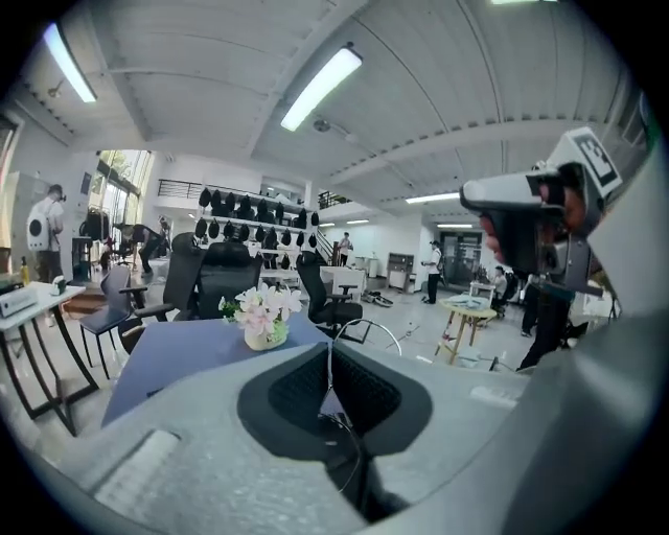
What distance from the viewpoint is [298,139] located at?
2157 millimetres

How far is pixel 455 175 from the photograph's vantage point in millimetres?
2431

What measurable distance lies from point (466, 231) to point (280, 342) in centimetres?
710.4

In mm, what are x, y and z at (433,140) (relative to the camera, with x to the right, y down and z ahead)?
(1438, -1764, 1650)

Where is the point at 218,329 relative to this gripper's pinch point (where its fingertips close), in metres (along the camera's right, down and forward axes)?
(-0.403, 0.174, 0.355)

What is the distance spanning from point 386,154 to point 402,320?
2.991 m

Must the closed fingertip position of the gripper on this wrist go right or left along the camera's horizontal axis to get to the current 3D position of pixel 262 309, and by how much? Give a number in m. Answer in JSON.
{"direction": "left", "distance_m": 0.171}

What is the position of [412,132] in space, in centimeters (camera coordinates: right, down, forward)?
(114.1, -187.8, 168.5)

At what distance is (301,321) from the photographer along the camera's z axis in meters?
0.647

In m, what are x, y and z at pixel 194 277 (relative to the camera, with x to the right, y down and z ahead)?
(-0.938, 0.084, 0.888)

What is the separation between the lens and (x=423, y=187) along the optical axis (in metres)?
3.284

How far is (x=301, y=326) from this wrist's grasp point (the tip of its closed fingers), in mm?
546

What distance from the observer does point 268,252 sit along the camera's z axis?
2419mm

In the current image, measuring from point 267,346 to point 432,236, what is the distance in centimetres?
651.8

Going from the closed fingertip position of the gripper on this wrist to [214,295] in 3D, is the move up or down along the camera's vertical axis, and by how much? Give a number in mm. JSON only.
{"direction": "down", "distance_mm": 171}

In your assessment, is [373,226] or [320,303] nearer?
[320,303]

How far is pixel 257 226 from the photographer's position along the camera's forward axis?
2.297 metres

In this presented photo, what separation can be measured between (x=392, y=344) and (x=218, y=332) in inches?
81.78

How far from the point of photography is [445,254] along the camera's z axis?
5431 millimetres

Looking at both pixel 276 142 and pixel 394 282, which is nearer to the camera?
pixel 276 142

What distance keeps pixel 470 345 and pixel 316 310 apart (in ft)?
5.459

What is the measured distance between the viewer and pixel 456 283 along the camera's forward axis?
5180 mm

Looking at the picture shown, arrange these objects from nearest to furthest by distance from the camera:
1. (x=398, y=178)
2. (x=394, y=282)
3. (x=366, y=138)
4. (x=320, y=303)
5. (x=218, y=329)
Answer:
(x=218, y=329), (x=320, y=303), (x=366, y=138), (x=398, y=178), (x=394, y=282)

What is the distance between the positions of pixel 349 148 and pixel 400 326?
125.33 inches

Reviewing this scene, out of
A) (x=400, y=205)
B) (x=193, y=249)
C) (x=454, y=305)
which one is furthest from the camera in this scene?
(x=400, y=205)

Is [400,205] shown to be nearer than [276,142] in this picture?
No

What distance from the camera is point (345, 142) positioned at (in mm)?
2185
